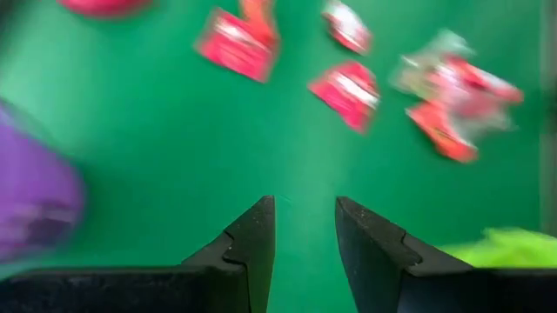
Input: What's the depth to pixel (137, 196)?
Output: 31.4 cm
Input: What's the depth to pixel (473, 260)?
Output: 21.4 cm
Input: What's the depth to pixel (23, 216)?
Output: 20.8 cm
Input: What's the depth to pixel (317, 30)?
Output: 38.2 cm
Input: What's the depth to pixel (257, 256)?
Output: 6.5 cm
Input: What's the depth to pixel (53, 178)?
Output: 24.3 cm
